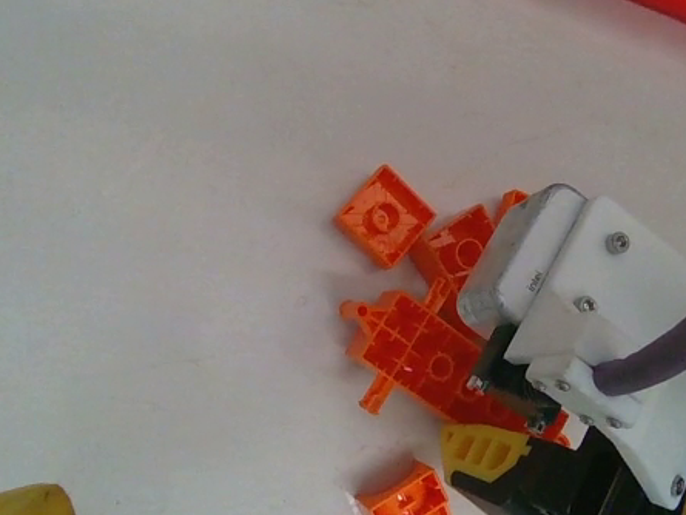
Looking through the camera, pixel (313, 437) is about 24.5 cm away.
The z-distance from the camera to pixel (290, 461) is 24.1 cm.
Ranking pixel (560, 504) and pixel (51, 298) by depth, the farther comes out as pixel (51, 298).
